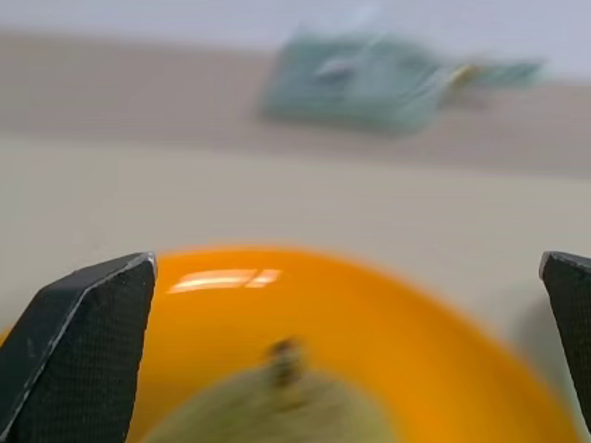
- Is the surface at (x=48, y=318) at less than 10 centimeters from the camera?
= yes
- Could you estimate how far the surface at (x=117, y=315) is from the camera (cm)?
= 8.4
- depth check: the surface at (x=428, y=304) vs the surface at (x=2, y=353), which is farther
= surface at (x=428, y=304)
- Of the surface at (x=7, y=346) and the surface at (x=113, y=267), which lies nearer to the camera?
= surface at (x=7, y=346)
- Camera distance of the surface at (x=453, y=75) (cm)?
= 43.3
